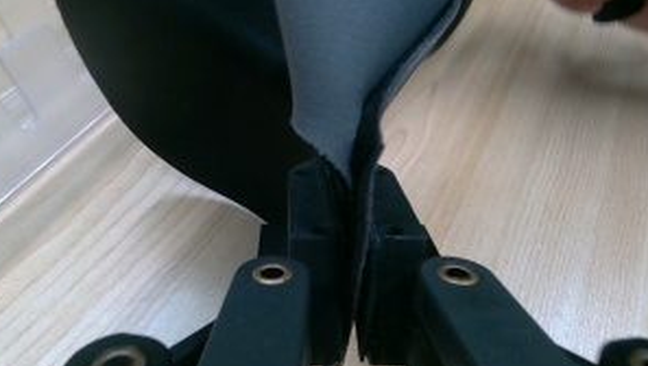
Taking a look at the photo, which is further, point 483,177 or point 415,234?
point 483,177

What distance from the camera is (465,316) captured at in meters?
0.066

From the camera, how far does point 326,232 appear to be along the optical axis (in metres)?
0.084

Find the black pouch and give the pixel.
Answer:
(188, 51)

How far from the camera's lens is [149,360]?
5.8cm

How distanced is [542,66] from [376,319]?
1.019 feet

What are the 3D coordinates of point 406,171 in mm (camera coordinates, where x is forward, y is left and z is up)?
(285, -48, 7)

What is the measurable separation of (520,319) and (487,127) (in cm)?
25.7

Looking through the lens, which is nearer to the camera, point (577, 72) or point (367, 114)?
point (367, 114)

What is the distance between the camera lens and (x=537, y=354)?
59mm

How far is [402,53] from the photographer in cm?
8.7

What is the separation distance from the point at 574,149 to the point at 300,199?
249 millimetres

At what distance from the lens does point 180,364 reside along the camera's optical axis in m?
0.064

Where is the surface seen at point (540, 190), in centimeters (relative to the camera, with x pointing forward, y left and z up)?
(27.2, -11.9, -0.4)

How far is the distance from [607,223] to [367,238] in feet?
0.736

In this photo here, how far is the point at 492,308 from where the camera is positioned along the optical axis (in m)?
0.068

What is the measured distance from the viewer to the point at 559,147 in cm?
29.1

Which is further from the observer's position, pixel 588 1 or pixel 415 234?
pixel 588 1
